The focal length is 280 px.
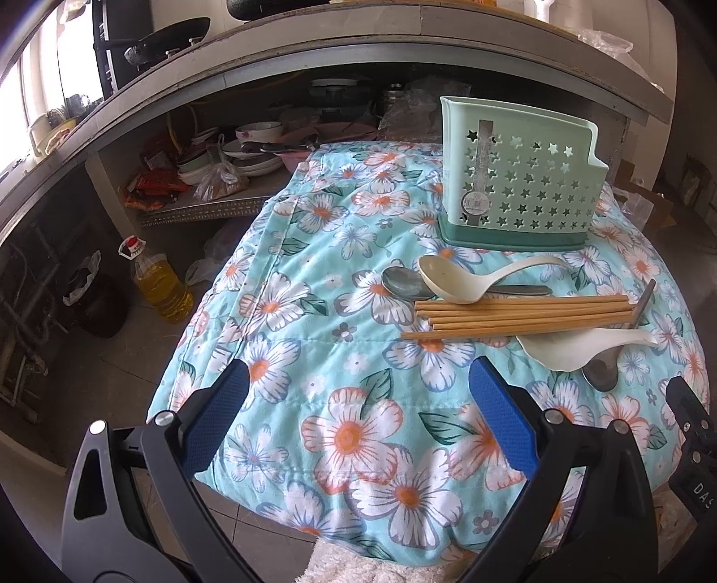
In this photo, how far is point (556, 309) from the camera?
0.196m

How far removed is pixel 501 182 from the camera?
21.2 cm

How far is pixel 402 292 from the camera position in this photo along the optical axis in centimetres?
23.0

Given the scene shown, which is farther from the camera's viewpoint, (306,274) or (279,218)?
(279,218)

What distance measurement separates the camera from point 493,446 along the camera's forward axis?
0.141m

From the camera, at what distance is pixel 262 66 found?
36.5 cm

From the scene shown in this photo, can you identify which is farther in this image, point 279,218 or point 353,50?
point 353,50

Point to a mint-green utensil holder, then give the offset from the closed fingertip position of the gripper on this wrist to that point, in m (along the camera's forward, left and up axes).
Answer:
(516, 184), offset (0.078, -0.141, 0.126)

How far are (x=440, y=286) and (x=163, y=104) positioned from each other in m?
0.665

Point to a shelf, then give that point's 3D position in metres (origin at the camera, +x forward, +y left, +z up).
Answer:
(217, 207), at (0.671, 0.399, 0.217)

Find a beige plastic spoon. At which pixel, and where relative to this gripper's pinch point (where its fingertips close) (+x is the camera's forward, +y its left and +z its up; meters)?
[462,283], offset (0.088, -0.085, 0.037)

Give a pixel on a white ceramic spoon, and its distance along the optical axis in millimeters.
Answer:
[578, 348], 177 millimeters

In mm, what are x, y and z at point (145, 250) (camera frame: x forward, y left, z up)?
(704, 712, 115)

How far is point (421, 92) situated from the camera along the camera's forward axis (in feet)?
1.636

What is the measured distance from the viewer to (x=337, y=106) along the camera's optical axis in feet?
2.386

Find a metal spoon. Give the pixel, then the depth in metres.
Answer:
(403,283), 0.237 metres

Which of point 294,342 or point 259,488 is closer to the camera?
point 259,488

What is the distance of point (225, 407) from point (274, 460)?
9.3 cm

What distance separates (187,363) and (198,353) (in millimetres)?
15

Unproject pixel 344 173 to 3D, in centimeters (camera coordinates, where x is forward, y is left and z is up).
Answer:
(39.1, 2.4, 16.9)

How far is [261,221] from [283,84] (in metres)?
0.730

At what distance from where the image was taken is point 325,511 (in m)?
0.125

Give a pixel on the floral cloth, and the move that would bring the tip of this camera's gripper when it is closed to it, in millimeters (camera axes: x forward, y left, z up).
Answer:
(341,354), offset (67, 14, -16)
